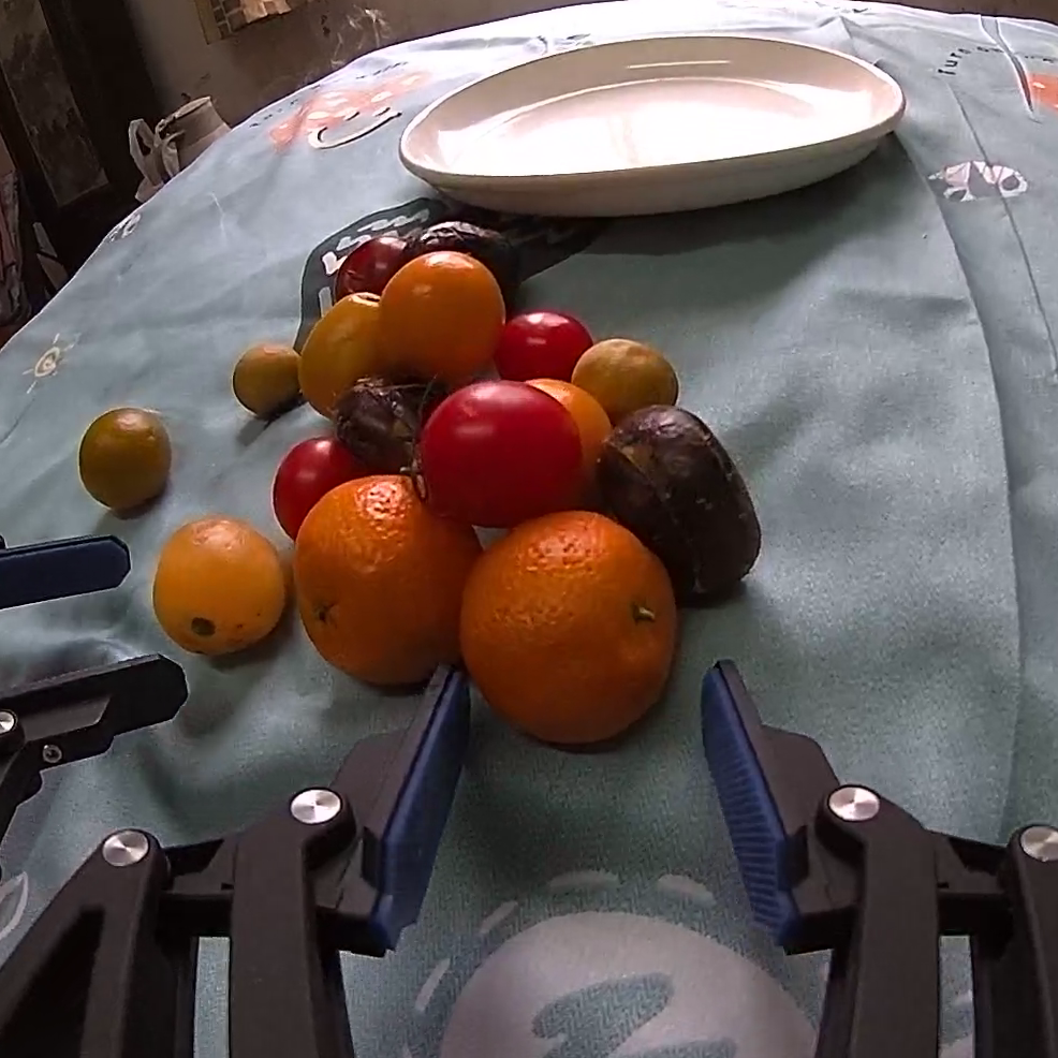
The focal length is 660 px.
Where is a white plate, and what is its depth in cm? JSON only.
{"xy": [650, 126], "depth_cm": 30.5}
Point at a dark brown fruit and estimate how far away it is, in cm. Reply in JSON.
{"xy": [669, 484], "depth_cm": 12.2}
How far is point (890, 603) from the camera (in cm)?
12.4
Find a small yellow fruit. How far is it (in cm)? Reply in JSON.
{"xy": [263, 382], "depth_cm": 21.6}
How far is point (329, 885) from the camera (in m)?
0.06
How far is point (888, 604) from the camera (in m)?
0.12
